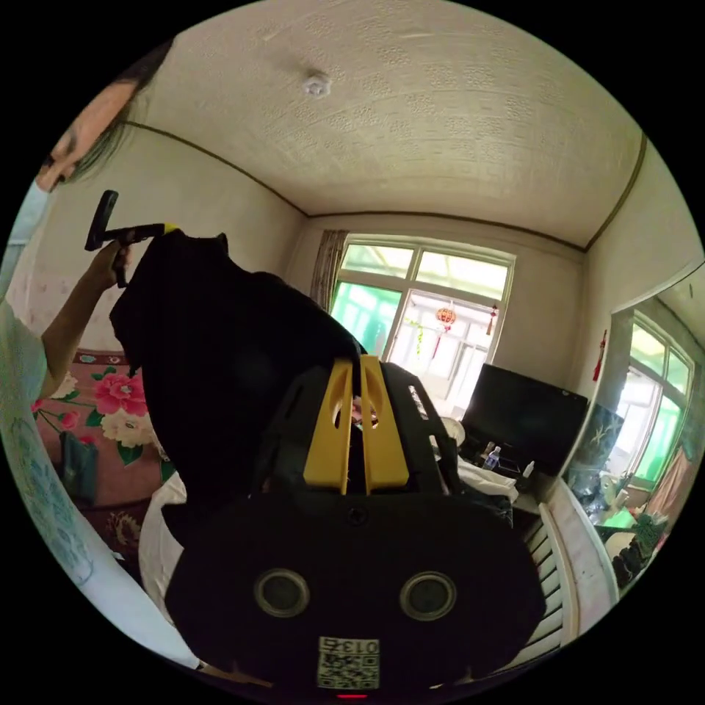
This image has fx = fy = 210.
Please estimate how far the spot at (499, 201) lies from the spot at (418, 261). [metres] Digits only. 0.91
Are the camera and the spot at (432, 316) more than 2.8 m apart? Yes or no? no
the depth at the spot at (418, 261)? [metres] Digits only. 1.75
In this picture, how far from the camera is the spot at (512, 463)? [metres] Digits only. 0.99
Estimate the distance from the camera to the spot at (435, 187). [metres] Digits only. 1.19
